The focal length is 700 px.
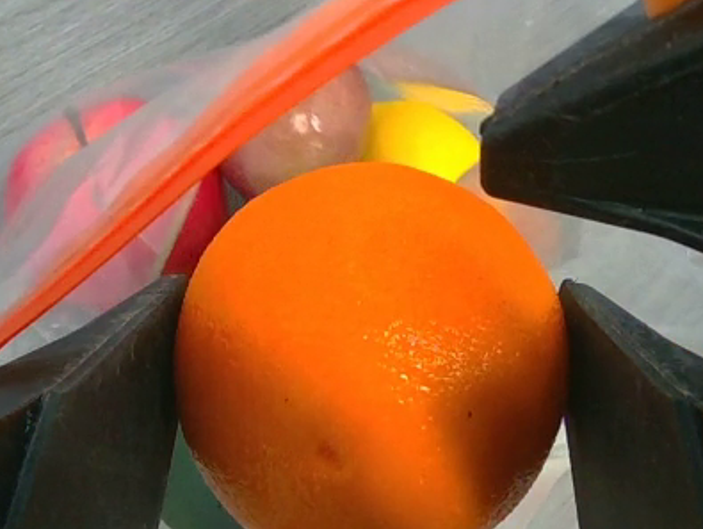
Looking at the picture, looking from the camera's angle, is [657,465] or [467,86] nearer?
[657,465]

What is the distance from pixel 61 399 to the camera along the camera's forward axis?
3.47 inches

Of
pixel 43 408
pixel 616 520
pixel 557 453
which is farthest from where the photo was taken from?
pixel 557 453

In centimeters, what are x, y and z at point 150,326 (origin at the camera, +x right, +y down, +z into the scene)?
(-3.4, 1.0, 12.1)

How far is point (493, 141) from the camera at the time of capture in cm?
10.1

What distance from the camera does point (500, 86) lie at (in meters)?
0.371

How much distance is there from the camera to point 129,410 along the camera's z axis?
0.365ft

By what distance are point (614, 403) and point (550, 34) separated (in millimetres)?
329

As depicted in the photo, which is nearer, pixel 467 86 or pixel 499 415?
pixel 499 415

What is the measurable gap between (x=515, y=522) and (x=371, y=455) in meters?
0.248

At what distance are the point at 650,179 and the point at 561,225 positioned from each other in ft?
0.912

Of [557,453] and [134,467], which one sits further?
[557,453]

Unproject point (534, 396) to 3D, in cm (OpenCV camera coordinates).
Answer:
(3.0, 2.2, 11.6)

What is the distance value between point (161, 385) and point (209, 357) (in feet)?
0.050

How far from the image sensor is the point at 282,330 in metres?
0.111

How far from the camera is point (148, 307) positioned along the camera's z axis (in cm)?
12.7

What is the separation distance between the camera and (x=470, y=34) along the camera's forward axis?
0.373 metres

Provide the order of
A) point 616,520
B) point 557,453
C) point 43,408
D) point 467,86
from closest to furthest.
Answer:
point 43,408 < point 616,520 < point 557,453 < point 467,86

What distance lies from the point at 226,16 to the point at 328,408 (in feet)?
0.911

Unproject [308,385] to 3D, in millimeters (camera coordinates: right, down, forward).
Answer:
(-6, 18, 109)

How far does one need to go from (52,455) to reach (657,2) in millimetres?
92

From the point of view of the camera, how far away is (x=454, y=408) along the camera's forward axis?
10.9 centimetres

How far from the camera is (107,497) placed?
10.4 centimetres
